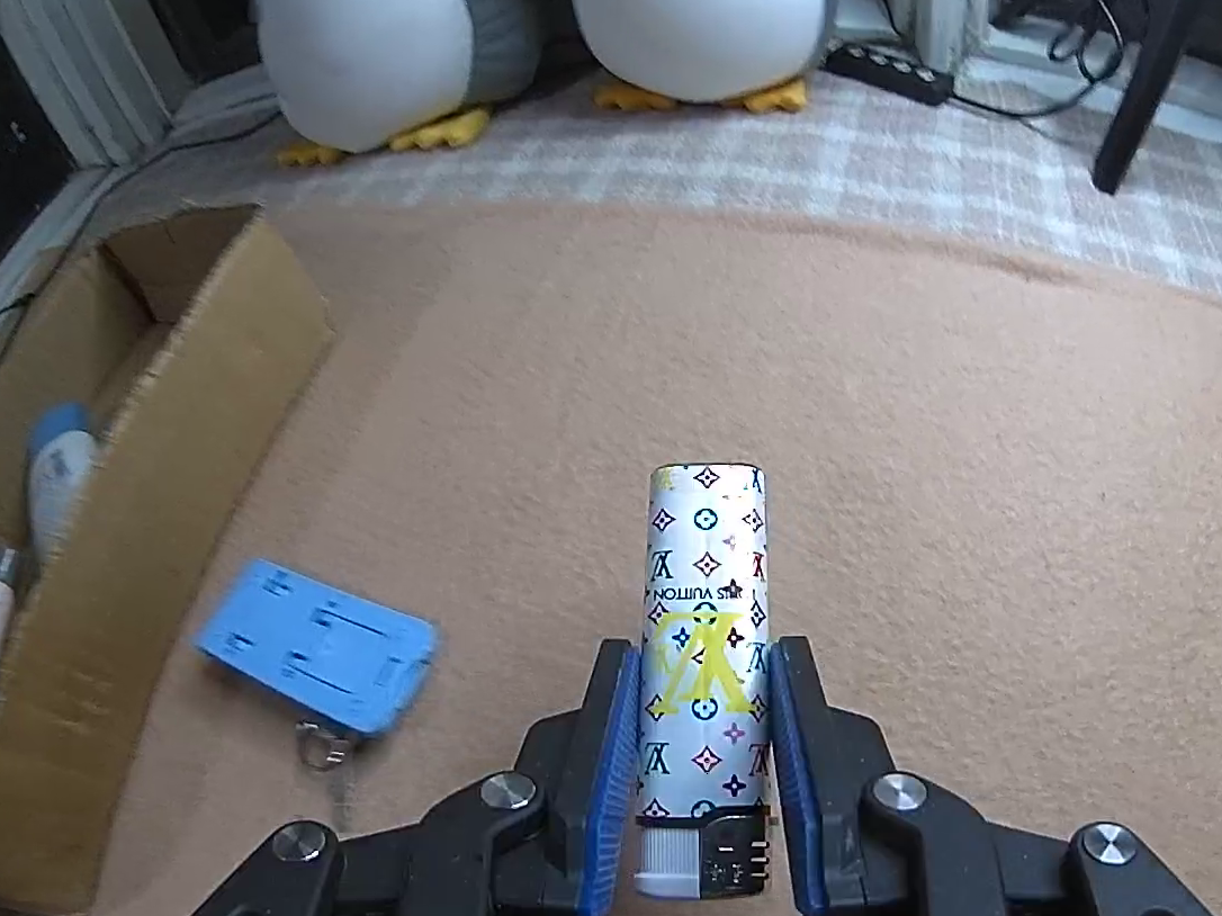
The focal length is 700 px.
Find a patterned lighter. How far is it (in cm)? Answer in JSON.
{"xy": [701, 727], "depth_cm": 10.9}
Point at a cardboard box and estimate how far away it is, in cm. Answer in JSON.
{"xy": [182, 330], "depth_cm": 16.7}
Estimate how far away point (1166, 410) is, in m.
0.186
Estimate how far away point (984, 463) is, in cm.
18.6
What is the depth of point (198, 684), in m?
0.177
